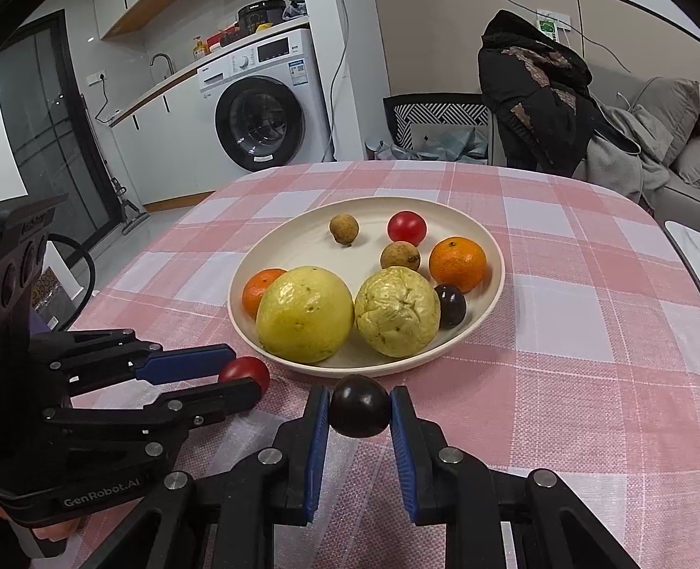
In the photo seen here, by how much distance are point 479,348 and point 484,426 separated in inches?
2.03

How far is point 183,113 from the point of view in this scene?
56.18 inches

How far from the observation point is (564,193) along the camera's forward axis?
0.320 meters

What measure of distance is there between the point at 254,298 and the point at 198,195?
6.487 feet

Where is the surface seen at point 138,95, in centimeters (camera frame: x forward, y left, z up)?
(174.6, 169.4, 158.8)

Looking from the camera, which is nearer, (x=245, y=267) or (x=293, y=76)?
(x=245, y=267)

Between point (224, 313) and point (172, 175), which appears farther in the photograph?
point (172, 175)

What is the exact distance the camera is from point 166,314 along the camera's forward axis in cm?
26.0

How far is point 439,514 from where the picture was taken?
5.9 cm

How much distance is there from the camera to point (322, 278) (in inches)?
6.43

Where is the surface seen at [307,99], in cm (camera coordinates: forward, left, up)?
(112.2, 17.6, 76.9)

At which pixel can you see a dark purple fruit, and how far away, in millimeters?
[450,304], 174 millimeters

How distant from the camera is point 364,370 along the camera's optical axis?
0.143 meters

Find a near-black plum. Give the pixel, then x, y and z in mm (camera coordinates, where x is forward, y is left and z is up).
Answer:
(360,411), at (106, -4, -46)

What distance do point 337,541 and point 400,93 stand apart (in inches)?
72.01

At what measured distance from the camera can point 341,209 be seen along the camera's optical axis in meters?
0.295

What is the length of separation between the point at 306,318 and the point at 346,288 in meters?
0.031

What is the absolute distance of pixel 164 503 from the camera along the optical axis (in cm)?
5.1

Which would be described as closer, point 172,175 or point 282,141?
point 282,141
